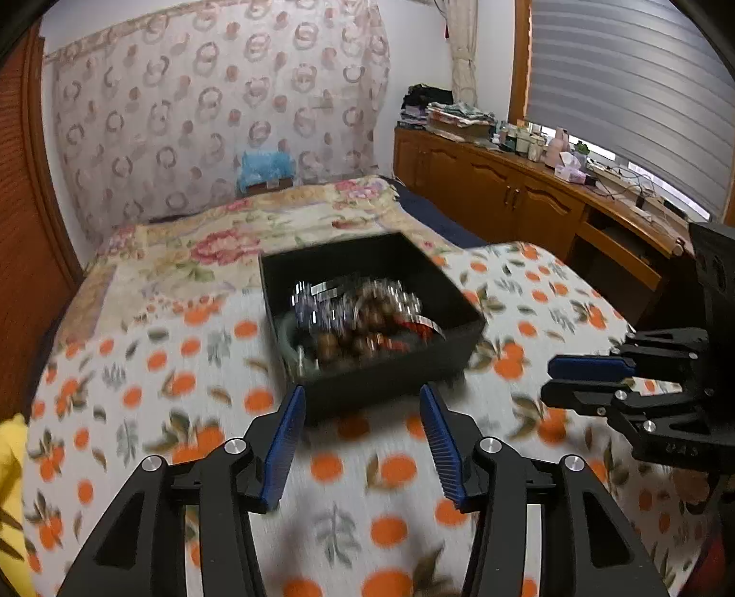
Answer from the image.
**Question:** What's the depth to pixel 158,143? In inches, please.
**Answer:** That's 51.0 inches.

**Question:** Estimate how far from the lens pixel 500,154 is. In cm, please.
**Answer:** Approximately 132.4 centimeters.

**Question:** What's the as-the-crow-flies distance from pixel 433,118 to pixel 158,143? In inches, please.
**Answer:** The distance is about 68.5 inches.

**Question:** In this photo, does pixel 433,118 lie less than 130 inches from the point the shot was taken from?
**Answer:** yes

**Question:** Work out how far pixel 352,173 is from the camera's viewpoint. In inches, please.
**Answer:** Roughly 79.0 inches.

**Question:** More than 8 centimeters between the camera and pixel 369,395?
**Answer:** yes

